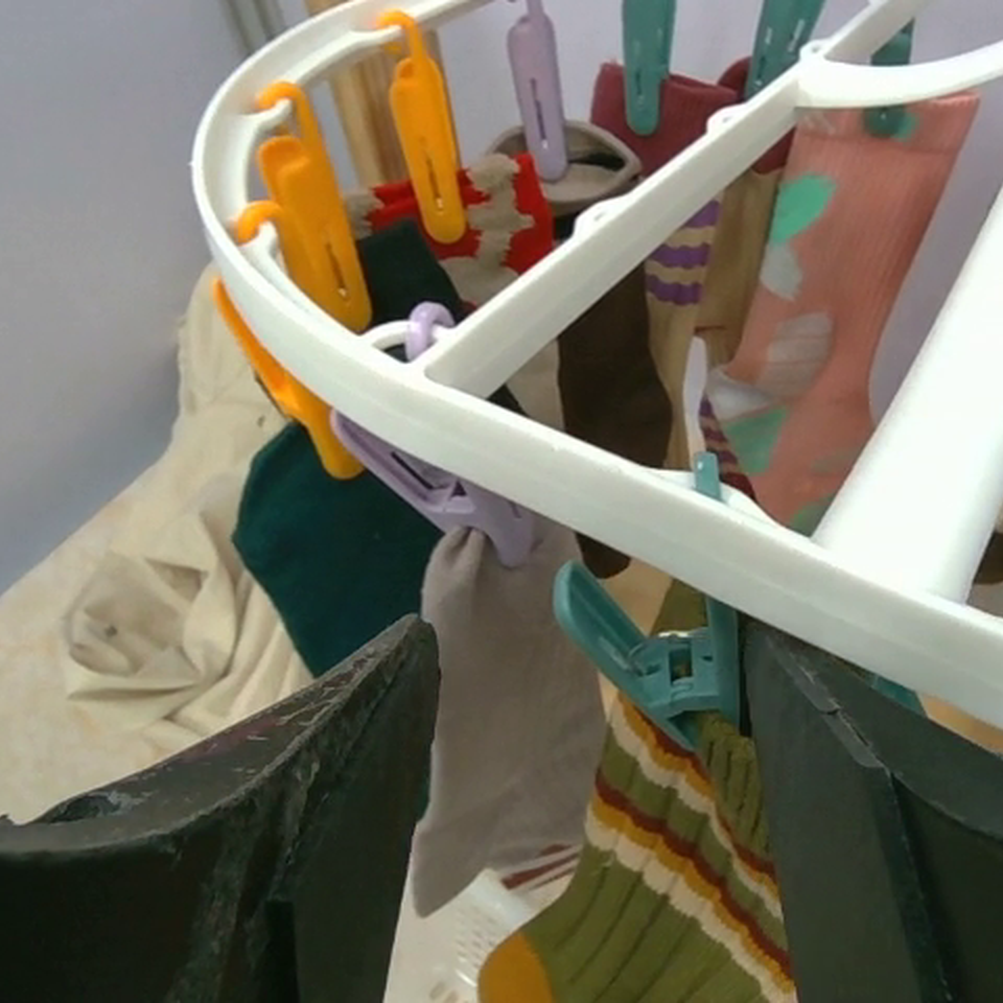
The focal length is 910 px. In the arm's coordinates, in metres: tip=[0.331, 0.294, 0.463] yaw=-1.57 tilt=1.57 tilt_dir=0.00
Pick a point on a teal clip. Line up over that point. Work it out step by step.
Teal clip: pixel (675, 669)
Spot straight below the gripper: (595, 631)
Gap right in the image ~ 0.015 m
Gap up in the image ~ 0.008 m (as if seen from straight overhead; perspective puts the point's pixel below the landing spot)
Image right, in the arm's axes = (cos(yaw), sin(yaw)) = (cos(-1.57), sin(-1.57)) = (0.001, -1.000)
Image up, in the arm's axes = (-sin(yaw), cos(yaw)) = (1.000, 0.001)
Move = gap right * image right + gap up * image up = 0.015 * (0.001, -1.000) + 0.008 * (1.000, 0.001) = (0.008, -0.015) m
Target = tip + move = (0.331, 0.294) + (0.008, -0.015) = (0.339, 0.279) m
Distance to move = sqrt(0.008**2 + (-0.015)**2) = 0.017 m
Lined up before the move (within 0.02 m)? 0.017 < 0.02, so yes
